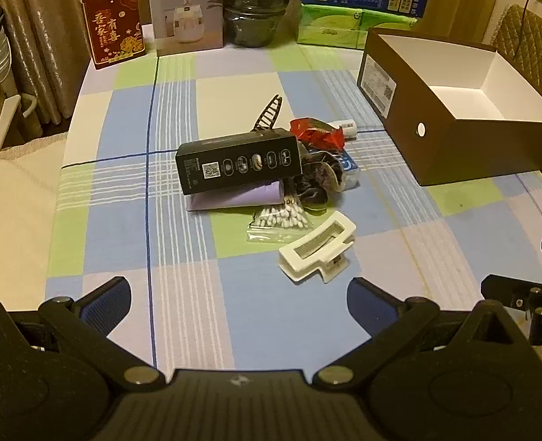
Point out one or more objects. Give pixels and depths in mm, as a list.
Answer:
- long black carton (239, 159): 330 mm
- crinkly red foil wrapper (317, 132): 390 mm
- lilac packet (241, 197): 355 mm

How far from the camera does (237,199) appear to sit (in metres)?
0.36

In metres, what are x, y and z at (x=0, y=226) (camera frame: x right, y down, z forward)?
(-0.648, 0.026, 0.607)

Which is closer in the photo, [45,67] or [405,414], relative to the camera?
[405,414]

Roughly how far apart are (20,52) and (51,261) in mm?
1370

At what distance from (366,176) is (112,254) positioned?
328mm

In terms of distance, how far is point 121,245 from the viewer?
33.7 cm

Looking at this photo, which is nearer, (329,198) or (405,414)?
(405,414)

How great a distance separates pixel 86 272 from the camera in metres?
0.31

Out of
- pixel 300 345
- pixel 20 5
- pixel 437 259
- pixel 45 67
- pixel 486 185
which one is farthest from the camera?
pixel 45 67

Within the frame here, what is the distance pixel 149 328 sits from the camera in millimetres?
290

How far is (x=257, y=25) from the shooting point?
1.768ft

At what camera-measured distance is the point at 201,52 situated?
1.873ft

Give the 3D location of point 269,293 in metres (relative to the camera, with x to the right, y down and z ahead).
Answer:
(0.000, 0.072, 0.324)

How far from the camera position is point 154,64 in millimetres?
536

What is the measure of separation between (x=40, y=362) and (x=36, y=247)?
28.14 inches

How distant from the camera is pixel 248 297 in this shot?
31.9 cm

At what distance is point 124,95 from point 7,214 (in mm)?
474
